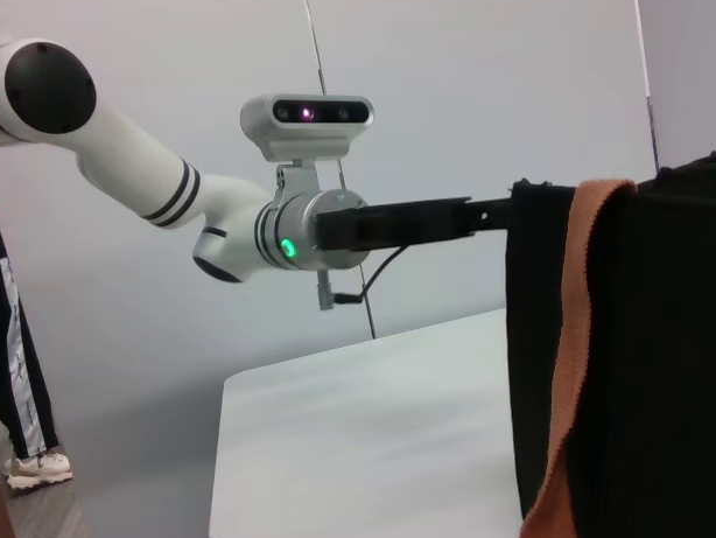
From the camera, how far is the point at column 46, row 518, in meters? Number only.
2.357

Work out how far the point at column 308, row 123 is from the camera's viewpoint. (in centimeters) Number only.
55.3

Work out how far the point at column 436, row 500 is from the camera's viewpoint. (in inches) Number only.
18.6

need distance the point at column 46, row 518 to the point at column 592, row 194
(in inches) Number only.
98.9

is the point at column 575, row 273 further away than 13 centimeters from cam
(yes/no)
Yes.

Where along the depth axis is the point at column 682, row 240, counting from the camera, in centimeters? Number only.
24.6

